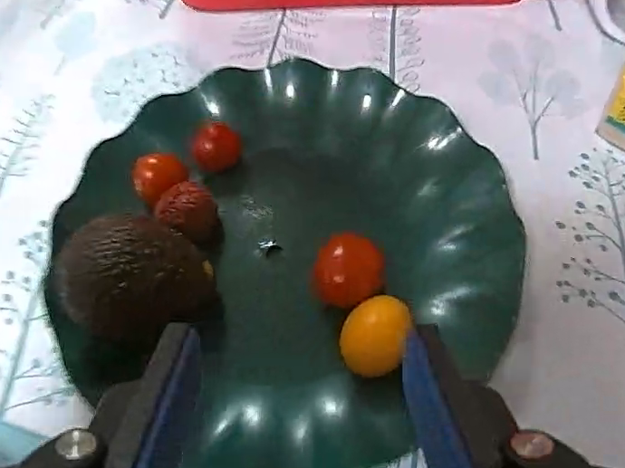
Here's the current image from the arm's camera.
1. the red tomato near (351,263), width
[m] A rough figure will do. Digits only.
0.03
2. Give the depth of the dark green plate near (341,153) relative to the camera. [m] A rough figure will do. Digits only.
0.31
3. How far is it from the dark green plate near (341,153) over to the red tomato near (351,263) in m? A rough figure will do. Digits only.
0.09
